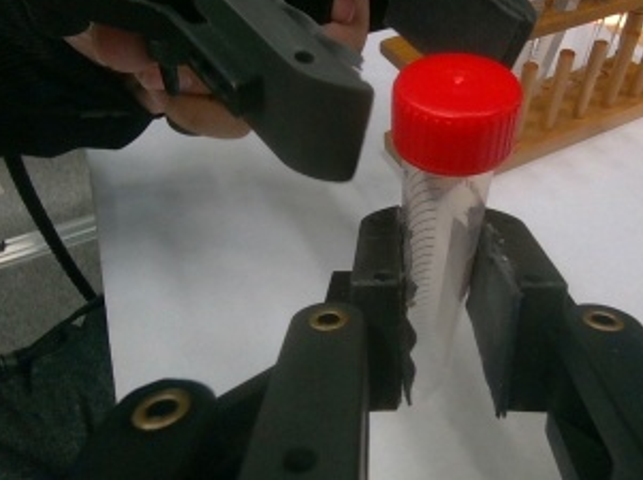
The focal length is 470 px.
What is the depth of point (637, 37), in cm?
34.1
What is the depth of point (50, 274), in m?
1.155
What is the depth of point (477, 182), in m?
0.066
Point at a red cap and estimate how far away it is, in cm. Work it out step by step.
Location: (456, 114)
Opposite edges: (391, 115), (518, 115)
Span in the image = 518 - 391 = 127 px
Real span ~ 1.6 cm
Distance = focal length * real span / span in the image = 470 * 1.6 / 127 = 5.9 cm
